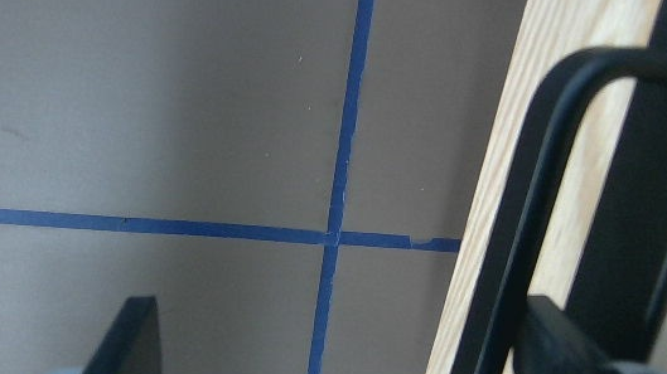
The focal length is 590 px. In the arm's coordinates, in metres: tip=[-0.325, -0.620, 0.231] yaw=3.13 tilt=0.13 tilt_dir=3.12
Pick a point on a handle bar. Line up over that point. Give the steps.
Handle bar: pixel (531, 215)
Where the gripper would land: (271, 155)
Error right in the picture: about 0.040 m
Error up in the picture: about 0.031 m, ignoring height (the point only appears below the landing spot because of the viewpoint)
Picture right, in the arm's axes = (cos(yaw), sin(yaw)) = (cos(3.13), sin(3.13)) = (-1.000, 0.012)
Picture up, in the arm's axes = (-sin(yaw), cos(yaw)) = (-0.012, -1.000)
Move = error right * picture right + error up * picture up = 0.040 * (-1.000, 0.012) + 0.031 * (-0.012, -1.000) = (-0.040, -0.031) m
New position = tip + move = (-0.325, -0.620) + (-0.040, -0.031) = (-0.365, -0.651) m
Length of the move = sqrt((-0.040)^2 + (-0.031)^2) = 0.051 m
Already lined up (within 0.02 m)? 0.051 >= 0.02, so no
